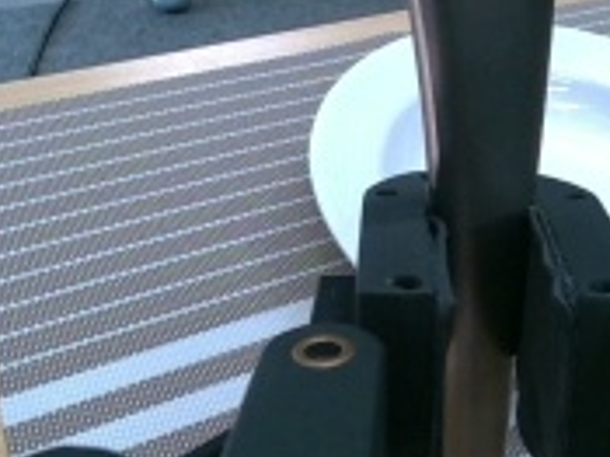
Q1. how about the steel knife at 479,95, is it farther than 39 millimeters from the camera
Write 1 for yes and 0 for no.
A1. 1

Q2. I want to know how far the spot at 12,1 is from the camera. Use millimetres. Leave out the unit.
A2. 1590

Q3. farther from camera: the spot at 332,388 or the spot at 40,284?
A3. spot at 40,284

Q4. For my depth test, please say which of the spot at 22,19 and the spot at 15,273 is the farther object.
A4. spot at 22,19

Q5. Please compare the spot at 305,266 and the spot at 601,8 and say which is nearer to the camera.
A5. spot at 305,266

